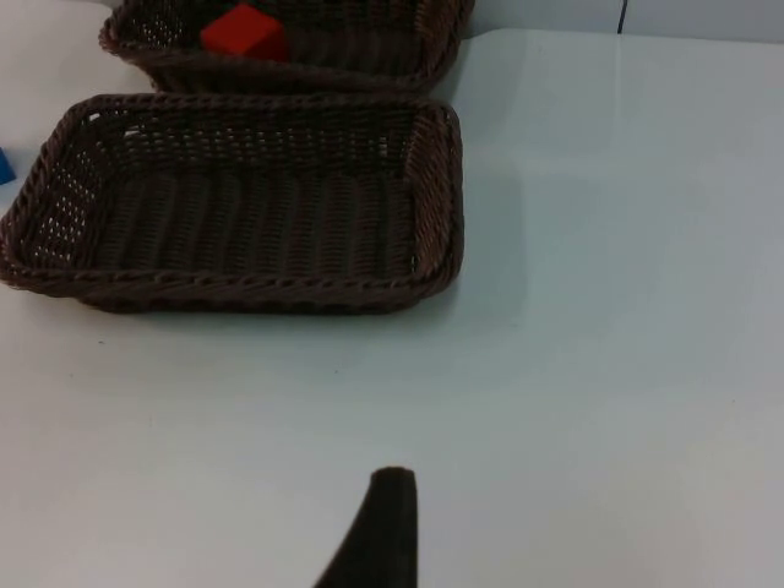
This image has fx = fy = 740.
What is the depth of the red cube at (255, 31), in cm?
59.9
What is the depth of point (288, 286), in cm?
44.8
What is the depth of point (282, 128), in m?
0.563
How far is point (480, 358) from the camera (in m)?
0.477
